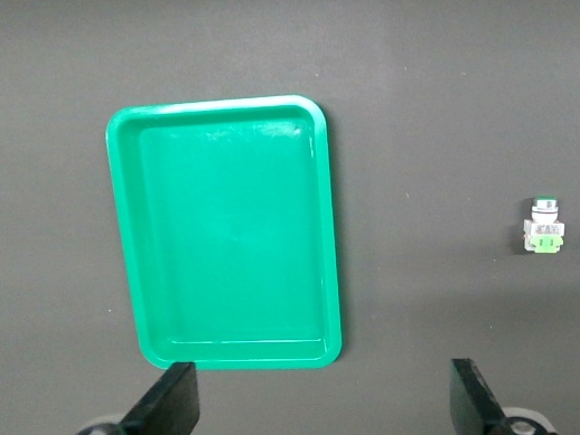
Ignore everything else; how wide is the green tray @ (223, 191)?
Maybe 0.267 m.
